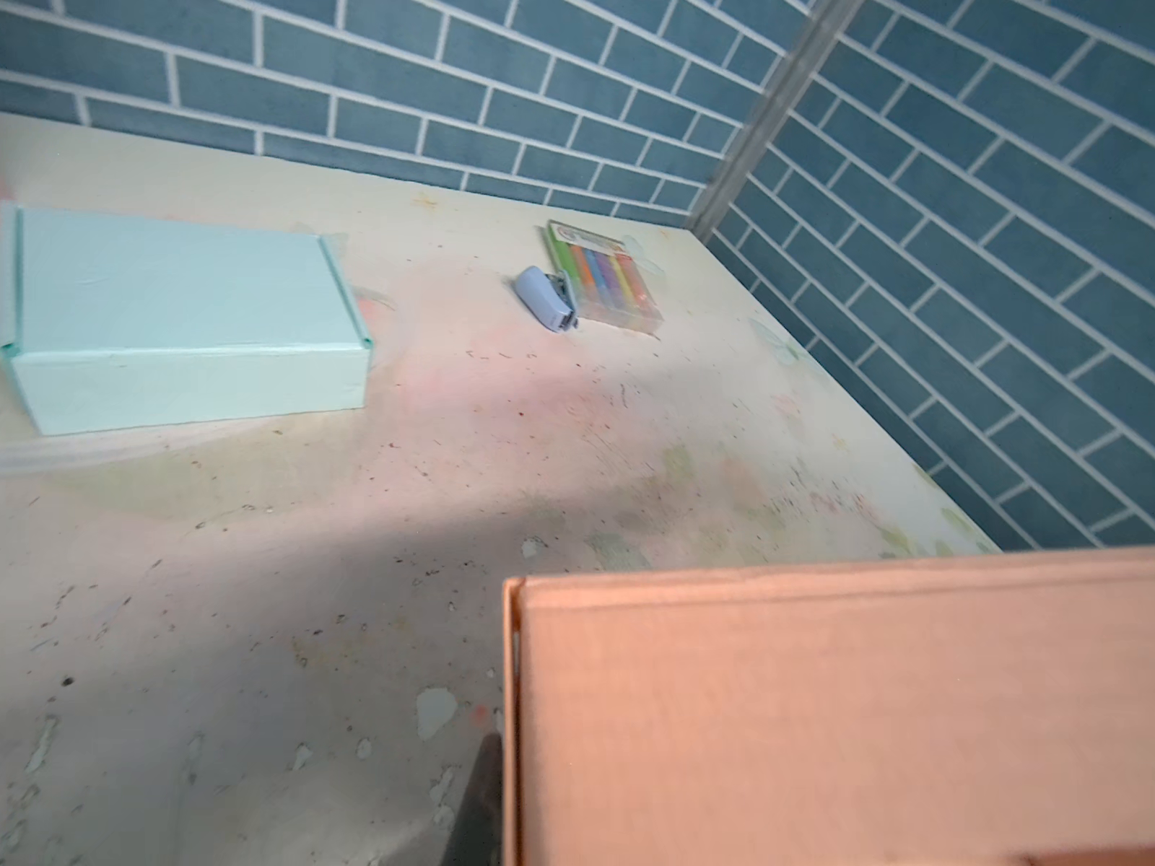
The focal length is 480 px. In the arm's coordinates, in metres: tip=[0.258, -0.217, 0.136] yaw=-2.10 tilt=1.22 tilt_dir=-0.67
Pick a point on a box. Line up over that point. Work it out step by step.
Box: at (159, 320)
Going straight down, the gripper lands at: (514, 755)
Offset right in the image: about -0.149 m
Offset up in the image: about 0.184 m
Image right, in the arm's axes = (cos(yaw), sin(yaw)) = (cos(-2.10), sin(-2.10)) = (-0.505, -0.863)
Image up, in the arm's axes = (-sin(yaw), cos(yaw)) = (0.863, -0.505)
Move = offset right * image right + offset up * image up = -0.149 * (-0.505, -0.863) + 0.184 * (0.863, -0.505) = (0.234, 0.036) m
Goal = tip + move = (0.258, -0.217) + (0.234, 0.036) = (0.492, -0.181) m
Distance to move = sqrt(0.234^2 + 0.036^2) = 0.237 m
Lined up to begin with (within 0.02 m)? 0.237 >= 0.02, so no
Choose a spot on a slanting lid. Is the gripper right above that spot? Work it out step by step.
Slanting lid: at (125, 283)
Going straight down, the gripper lands at: (514, 755)
Offset right in the image: about -0.170 m
Offset up in the image: about 0.200 m
Image right, in the arm's axes = (cos(yaw), sin(yaw)) = (cos(-2.10), sin(-2.10)) = (-0.505, -0.863)
Image up, in the arm's axes = (-sin(yaw), cos(yaw)) = (0.863, -0.505)
Move = offset right * image right + offset up * image up = -0.170 * (-0.505, -0.863) + 0.200 * (0.863, -0.505) = (0.258, 0.046) m
Goal = tip + move = (0.258, -0.217) + (0.258, 0.046) = (0.516, -0.171) m
Distance to move = sqrt(0.258^2 + 0.046^2) = 0.262 m
Lined up (within 0.02 m)? 0.262 >= 0.02, so no
